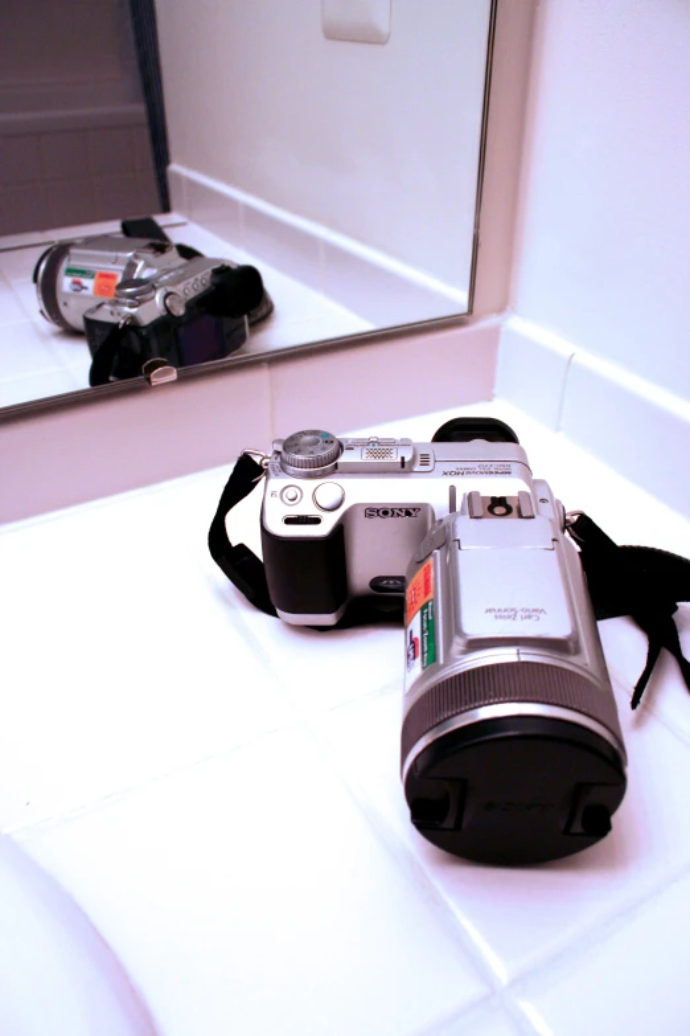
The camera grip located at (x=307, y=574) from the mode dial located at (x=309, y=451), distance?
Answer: 0.059 m.
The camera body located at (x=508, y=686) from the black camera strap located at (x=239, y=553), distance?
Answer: 0.212 m.
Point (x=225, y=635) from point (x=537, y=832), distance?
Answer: 0.200 m.
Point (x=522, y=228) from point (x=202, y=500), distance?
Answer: 0.278 m.
